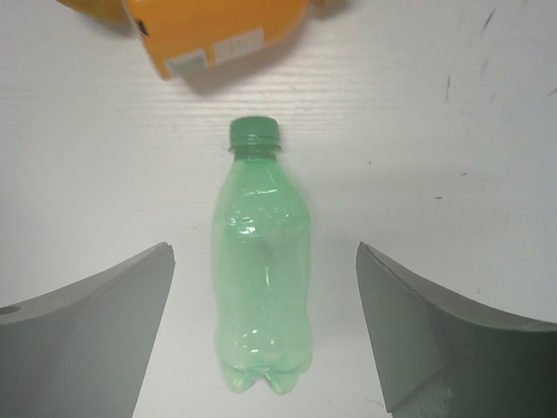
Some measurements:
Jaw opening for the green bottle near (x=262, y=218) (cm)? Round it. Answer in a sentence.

A grasp on the green bottle near (x=262, y=218) requires a jaw opening of about 6 cm.

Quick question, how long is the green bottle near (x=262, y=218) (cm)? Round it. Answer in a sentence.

The estimated length of the green bottle near (x=262, y=218) is 15 cm.

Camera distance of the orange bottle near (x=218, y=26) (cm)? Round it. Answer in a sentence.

From the lens, the orange bottle near (x=218, y=26) is about 16 cm away.

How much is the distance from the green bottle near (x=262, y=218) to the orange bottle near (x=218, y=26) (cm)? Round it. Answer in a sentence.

The real-world distance between the green bottle near (x=262, y=218) and the orange bottle near (x=218, y=26) is approximately 10 cm.

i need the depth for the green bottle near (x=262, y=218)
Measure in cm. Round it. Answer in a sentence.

The range from the camera to the green bottle near (x=262, y=218) is 20 cm.

